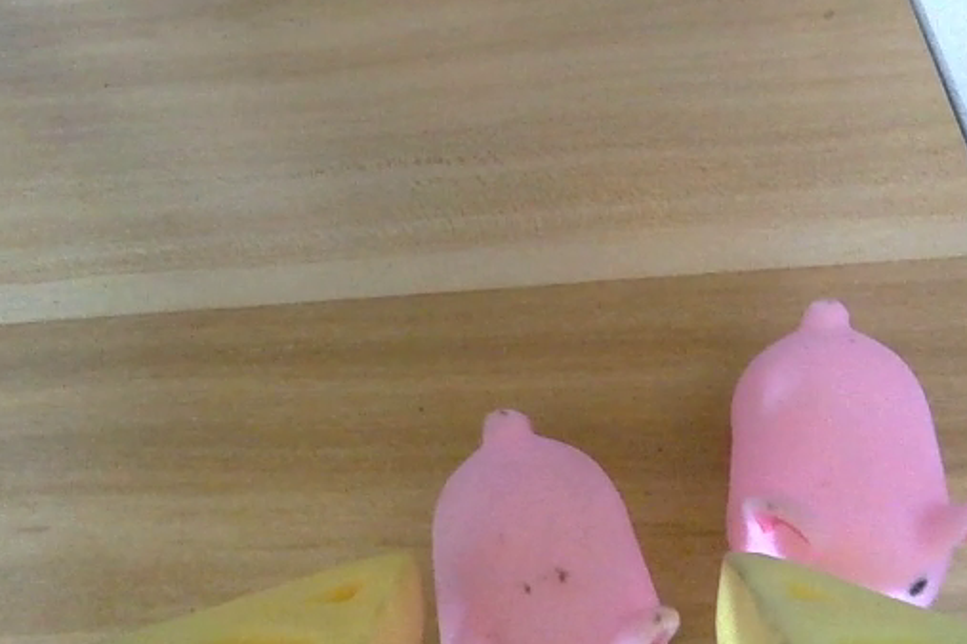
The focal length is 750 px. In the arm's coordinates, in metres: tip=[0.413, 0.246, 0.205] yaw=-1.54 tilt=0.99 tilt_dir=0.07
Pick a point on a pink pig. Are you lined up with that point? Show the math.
Pink pig: pixel (554, 623)
Where the gripper would land if lowered straight down: (571, 592)
Offset right in the image ≈ -0.002 m
Offset up in the image ≈ -0.004 m
Image right, in the arm's axes = (cos(yaw), sin(yaw)) = (cos(-1.54), sin(-1.54)) = (0.031, -1.000)
Image up, in the arm's axes = (-sin(yaw), cos(yaw)) = (1.000, 0.031)
Move = offset right × image right + offset up × image up = -0.002 × (0.031, -1.000) + (-0.004) × (1.000, 0.031) = (-0.004, 0.002) m
Target = tip + move = (0.413, 0.246) + (-0.004, 0.002) = (0.409, 0.248) m
Length of the move = √((-0.004)² + 0.002²) = 0.004 m
Lined up (within 0.02 m)? 0.004 < 0.02, so yes
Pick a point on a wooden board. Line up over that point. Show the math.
Wooden board: pixel (308, 204)
Where the gripper would land if lowered straight down: (571, 592)
Offset right in the image ≈ -0.058 m
Offset up in the image ≈ 0.085 m
Image right, in the arm's axes = (cos(yaw), sin(yaw)) = (cos(-1.54), sin(-1.54)) = (0.031, -1.000)
Image up, in the arm's axes = (-sin(yaw), cos(yaw)) = (1.000, 0.031)
Move = offset right × image right + offset up × image up = -0.058 × (0.031, -1.000) + 0.085 × (1.000, 0.031) = (0.083, 0.061) m
Target = tip + move = (0.413, 0.246) + (0.083, 0.061) = (0.496, 0.307) m
Length of the move = √(0.083² + 0.061²) = 0.103 m
Lined up to begin with (within 0.02 m)? 0.103 ≥ 0.02, so no
